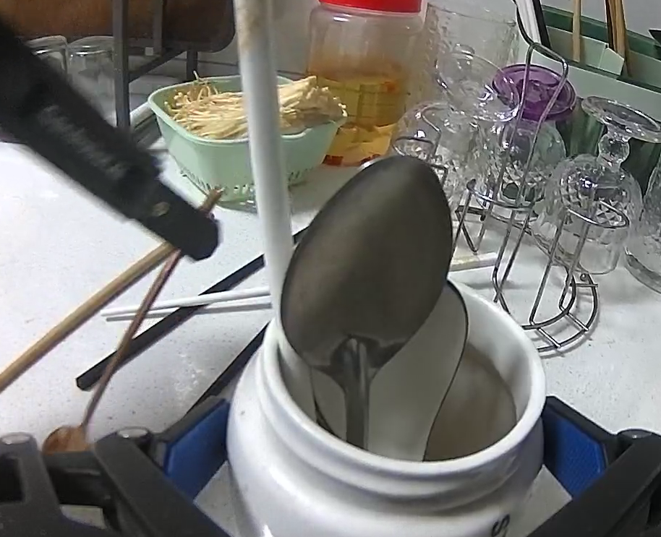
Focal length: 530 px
Operator: Depth estimate for the point at (178, 162), please. Report lengths in cm. Digits only.
Robot: 42.7
Operator: Figure out the depth difference between the point at (657, 354) and the closer point at (76, 126)
Report lengths in cm. Digits only.
Robot: 19.7
Operator: Check: the point at (228, 123) nearer than 80 cm to camera?
Robot: yes
Operator: Let me know the depth of the point at (443, 77). Report lengths in cm. Digits only.
Robot: 40.2
Operator: Give the depth of the point at (51, 27) relative to the camera. Report lengths in cm. Digits only.
Robot: 48.7
Operator: What's the distance to the point at (576, 350) from the camera position (cm)? Digits only.
Robot: 31.1
Operator: Measure the straight-line distance from the point at (228, 123) to the point at (443, 77). Report lengths in cm. Digits only.
Robot: 17.2
